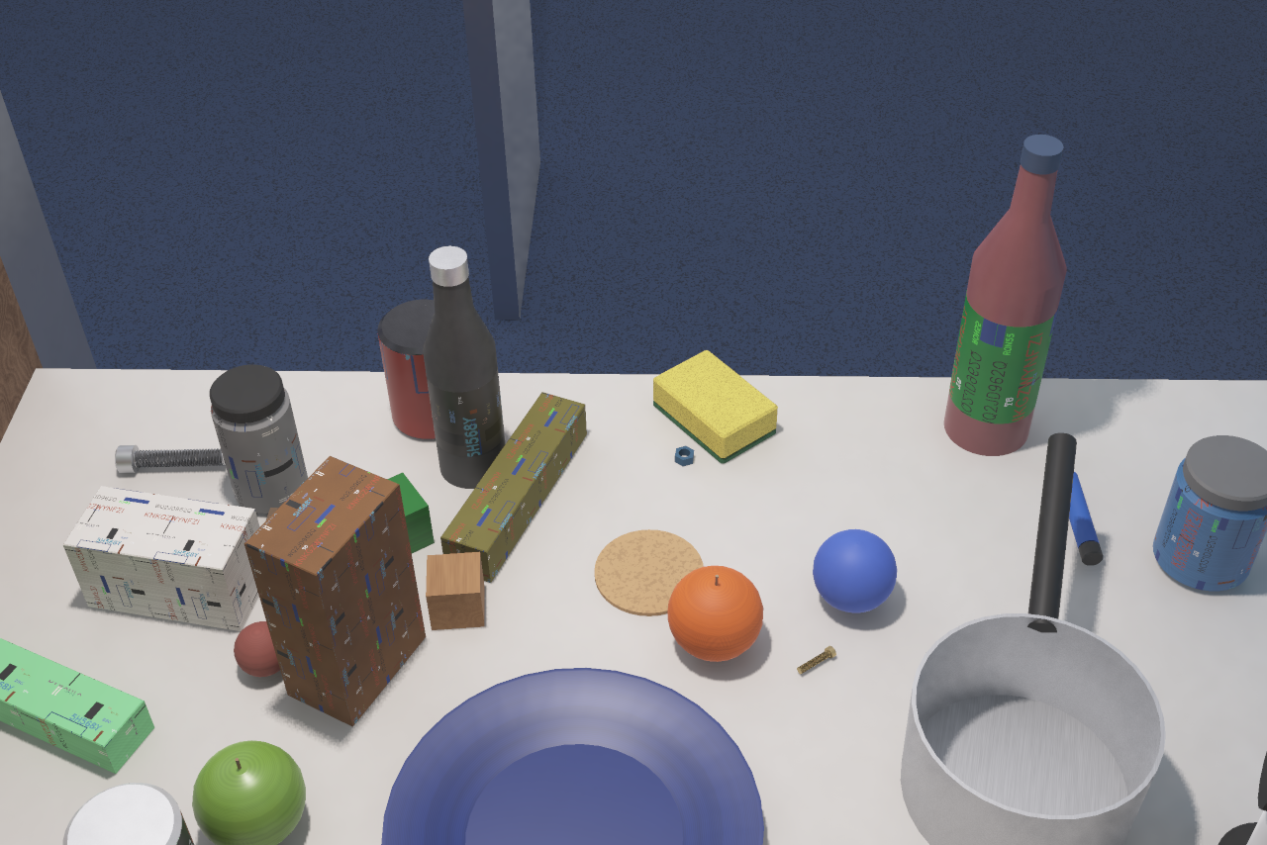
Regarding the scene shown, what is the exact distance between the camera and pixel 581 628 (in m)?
1.211

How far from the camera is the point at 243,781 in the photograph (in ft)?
3.380

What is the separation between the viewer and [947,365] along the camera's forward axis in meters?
2.708

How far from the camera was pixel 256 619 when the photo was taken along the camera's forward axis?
1222 mm

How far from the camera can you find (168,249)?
9.808 ft

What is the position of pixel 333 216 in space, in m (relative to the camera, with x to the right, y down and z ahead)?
(-0.609, -0.418, 3.063)

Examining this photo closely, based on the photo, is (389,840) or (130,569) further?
(130,569)

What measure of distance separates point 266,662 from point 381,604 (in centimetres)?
11.1

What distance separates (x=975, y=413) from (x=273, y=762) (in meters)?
0.657

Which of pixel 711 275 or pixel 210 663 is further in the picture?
pixel 711 275

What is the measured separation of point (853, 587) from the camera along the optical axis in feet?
3.856

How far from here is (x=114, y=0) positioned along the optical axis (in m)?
3.730

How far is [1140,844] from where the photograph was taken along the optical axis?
3.492ft

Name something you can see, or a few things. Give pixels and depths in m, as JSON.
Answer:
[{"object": "sponge", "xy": [715, 406], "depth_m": 1.346}, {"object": "jar", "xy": [257, 436], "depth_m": 1.238}]

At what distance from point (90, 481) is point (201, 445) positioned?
99 millimetres

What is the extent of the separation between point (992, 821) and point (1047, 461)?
309mm

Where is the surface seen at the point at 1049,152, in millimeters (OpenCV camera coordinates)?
(318, -206, 1156)

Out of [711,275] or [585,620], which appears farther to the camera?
[711,275]
